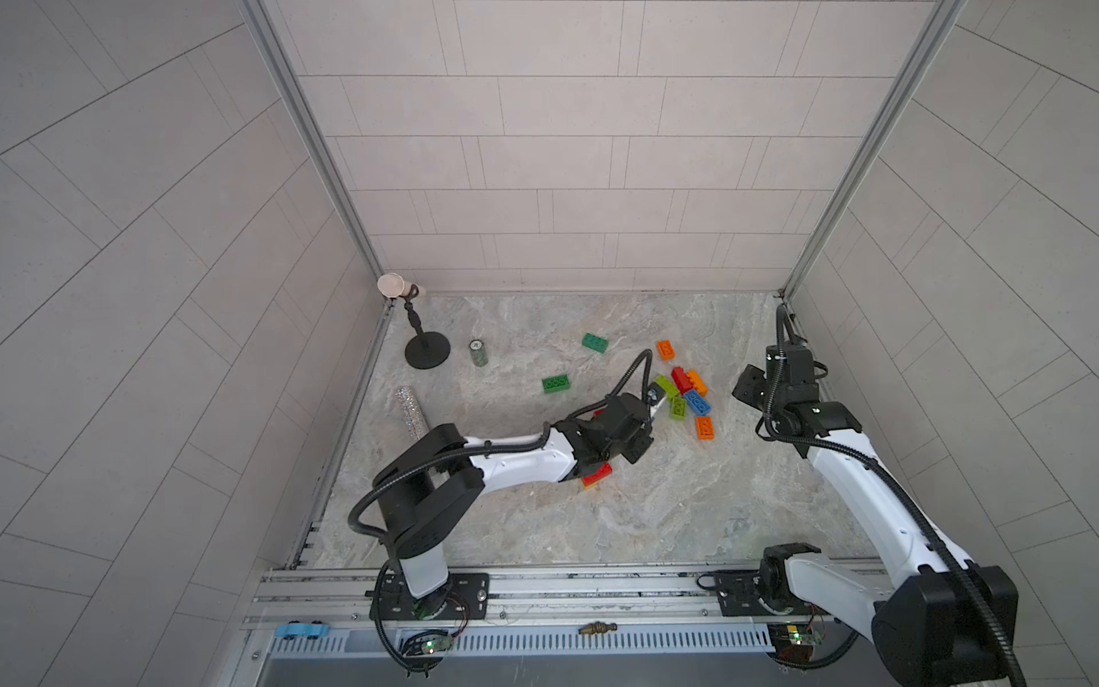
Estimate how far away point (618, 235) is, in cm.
110.7
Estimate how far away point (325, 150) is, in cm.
90.3
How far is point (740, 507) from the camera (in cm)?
84.0
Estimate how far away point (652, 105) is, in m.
0.856
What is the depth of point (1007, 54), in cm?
62.7
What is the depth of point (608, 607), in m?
0.728
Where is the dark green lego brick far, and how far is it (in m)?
(589, 340), 1.087 m
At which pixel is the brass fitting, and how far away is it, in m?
(597, 628), 0.694 m
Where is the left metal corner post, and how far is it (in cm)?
(260, 14), 72.0 cm
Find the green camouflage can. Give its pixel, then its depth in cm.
(477, 347), 100.8 cm
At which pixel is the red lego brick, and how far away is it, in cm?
(685, 385), 98.8 cm
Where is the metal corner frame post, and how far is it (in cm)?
(942, 17), 72.2 cm
